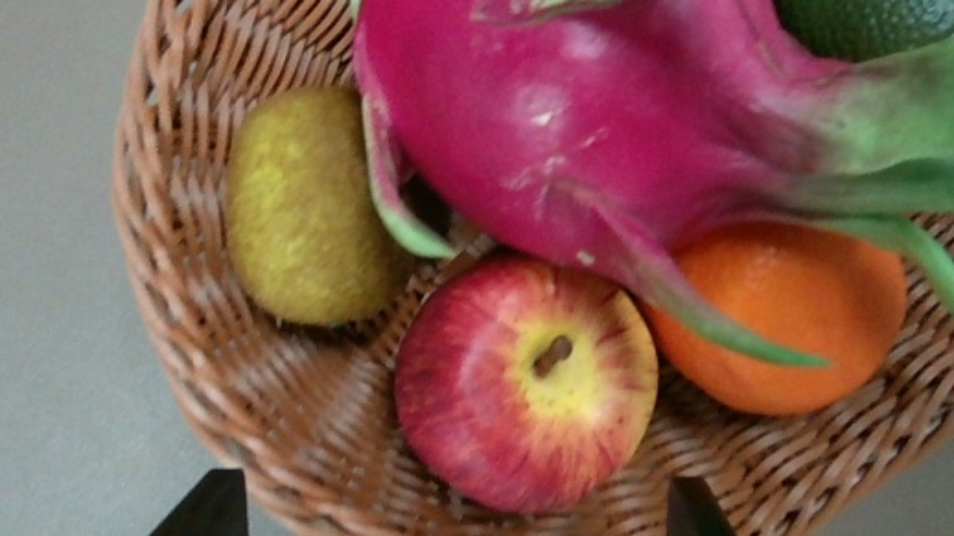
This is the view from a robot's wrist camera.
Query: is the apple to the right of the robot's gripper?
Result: Yes.
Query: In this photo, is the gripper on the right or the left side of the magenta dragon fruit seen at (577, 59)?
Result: left
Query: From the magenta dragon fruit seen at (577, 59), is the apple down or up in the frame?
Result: down
